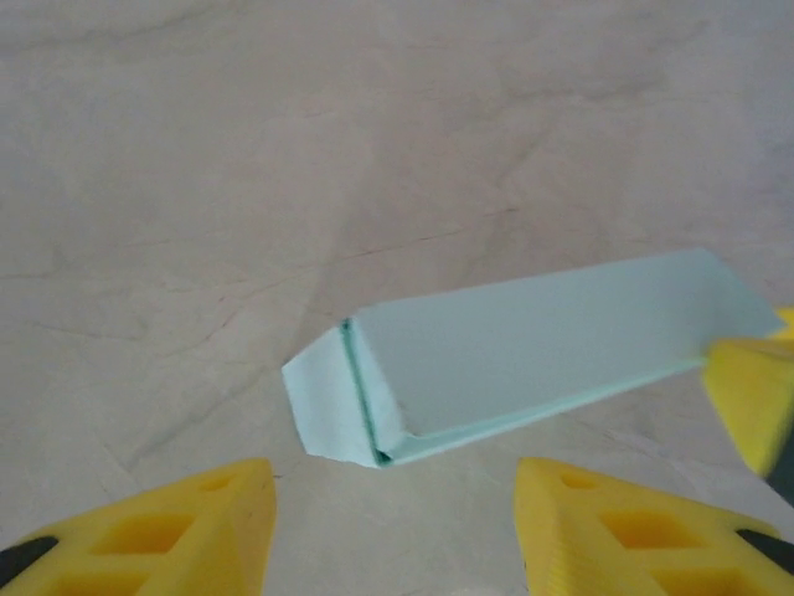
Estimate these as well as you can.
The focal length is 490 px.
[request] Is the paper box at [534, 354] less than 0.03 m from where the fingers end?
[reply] No
